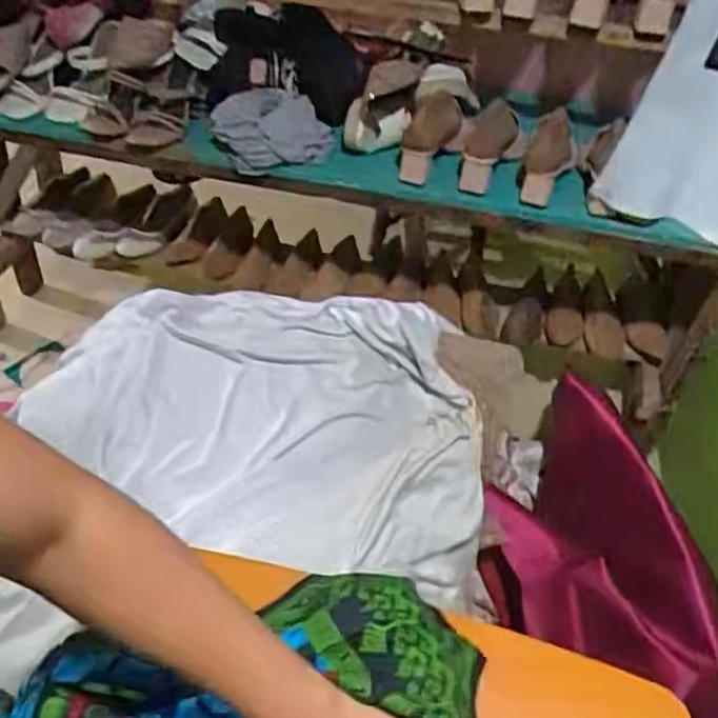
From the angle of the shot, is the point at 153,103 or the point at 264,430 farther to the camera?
the point at 153,103

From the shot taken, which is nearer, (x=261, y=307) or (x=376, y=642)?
(x=376, y=642)

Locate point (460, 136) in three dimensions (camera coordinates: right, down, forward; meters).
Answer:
(0.167, -0.367, 1.188)

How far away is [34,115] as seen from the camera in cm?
133.4

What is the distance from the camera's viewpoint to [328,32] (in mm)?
1264

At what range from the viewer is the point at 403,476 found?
2.858 ft

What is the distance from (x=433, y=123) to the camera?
3.885 feet

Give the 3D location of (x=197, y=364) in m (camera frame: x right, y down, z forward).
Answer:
(-0.184, 0.007, 0.822)

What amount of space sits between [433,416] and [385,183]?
0.484 m

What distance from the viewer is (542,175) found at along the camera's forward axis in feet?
3.865

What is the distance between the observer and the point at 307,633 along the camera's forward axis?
0.509 m

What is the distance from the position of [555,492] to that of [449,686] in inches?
35.34

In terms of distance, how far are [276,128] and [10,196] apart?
0.929 m

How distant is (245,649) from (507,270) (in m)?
1.853

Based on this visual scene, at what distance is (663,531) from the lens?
1130mm

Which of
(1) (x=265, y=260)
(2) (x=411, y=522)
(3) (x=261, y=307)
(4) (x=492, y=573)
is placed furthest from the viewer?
(1) (x=265, y=260)

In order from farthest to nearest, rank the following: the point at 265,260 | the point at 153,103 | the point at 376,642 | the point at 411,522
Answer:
the point at 265,260
the point at 153,103
the point at 411,522
the point at 376,642

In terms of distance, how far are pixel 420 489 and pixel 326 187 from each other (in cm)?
59.4

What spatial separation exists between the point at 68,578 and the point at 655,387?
133.7 cm

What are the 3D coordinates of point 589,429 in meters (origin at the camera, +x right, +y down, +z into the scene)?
(0.409, 0.125, 1.284)

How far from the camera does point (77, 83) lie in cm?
131.7

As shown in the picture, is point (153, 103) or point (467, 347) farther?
point (153, 103)

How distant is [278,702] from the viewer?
0.402 m
